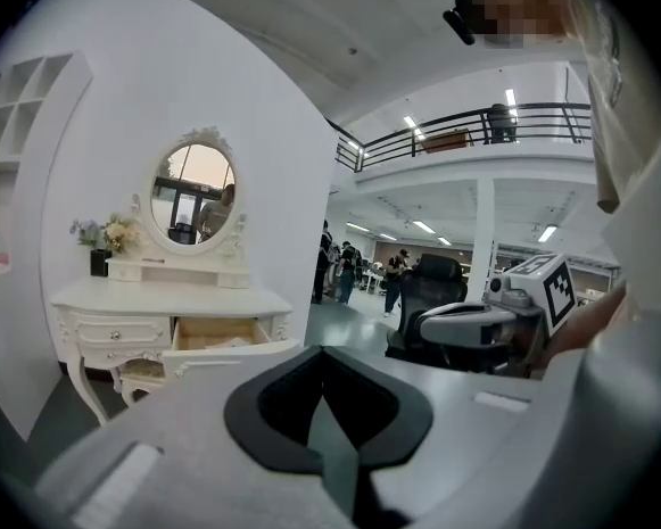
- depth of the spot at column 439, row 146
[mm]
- 2480 millimeters
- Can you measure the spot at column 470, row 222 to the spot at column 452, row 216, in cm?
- 65.5 centimeters
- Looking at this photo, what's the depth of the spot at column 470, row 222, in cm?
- 430.8 centimeters
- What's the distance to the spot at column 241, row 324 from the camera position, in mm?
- 711 millimeters
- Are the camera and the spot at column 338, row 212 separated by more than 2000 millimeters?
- Yep
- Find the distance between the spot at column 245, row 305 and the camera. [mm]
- 681 millimeters
